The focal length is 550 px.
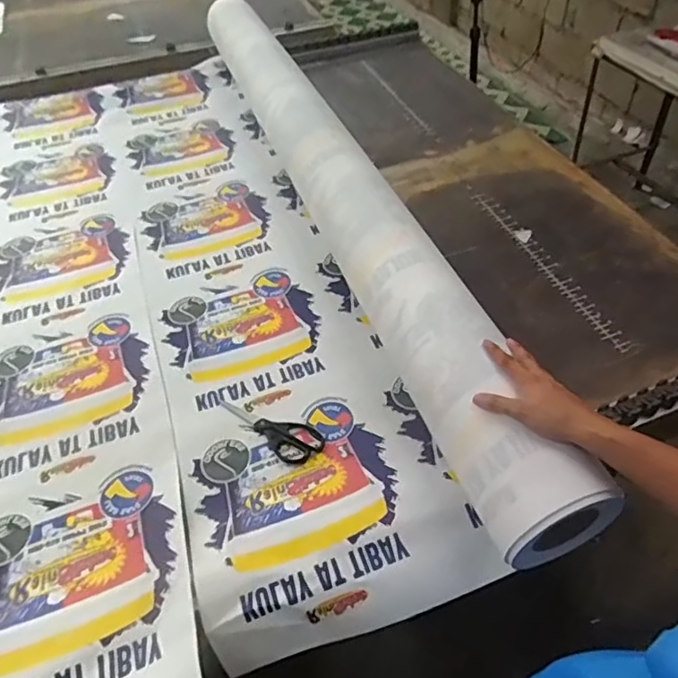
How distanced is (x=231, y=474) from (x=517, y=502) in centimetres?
42.8

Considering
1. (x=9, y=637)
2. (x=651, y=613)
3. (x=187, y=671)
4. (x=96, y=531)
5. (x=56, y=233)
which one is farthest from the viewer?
(x=651, y=613)

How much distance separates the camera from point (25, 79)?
2302 millimetres

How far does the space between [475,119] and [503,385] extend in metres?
1.09

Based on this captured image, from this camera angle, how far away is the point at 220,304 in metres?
1.11

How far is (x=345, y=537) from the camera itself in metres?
0.74

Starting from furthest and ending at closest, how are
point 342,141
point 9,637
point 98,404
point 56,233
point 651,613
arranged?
point 651,613, point 56,233, point 342,141, point 98,404, point 9,637

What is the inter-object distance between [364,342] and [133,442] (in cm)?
41.3

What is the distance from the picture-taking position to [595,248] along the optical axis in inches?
42.32

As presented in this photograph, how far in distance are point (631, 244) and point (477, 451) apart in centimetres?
66.2

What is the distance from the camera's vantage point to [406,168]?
134.1 cm

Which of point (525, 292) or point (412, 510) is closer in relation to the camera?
point (412, 510)

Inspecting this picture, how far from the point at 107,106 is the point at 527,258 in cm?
139.7

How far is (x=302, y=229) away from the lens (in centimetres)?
122.0

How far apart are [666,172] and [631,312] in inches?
69.21

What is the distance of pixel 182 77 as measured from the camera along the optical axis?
71.88 inches

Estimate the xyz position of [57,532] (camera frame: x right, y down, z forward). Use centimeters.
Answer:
(-39.3, 27.1, 80.6)

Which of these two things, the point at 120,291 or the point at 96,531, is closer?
the point at 96,531

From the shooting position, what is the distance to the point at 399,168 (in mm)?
1341

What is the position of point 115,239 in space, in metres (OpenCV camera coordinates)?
(-0.499, -0.224, 1.282)

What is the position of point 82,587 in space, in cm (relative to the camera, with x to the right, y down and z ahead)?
(-33.0, 32.3, 74.3)

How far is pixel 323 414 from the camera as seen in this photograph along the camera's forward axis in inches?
35.63

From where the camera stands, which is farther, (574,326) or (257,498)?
(574,326)
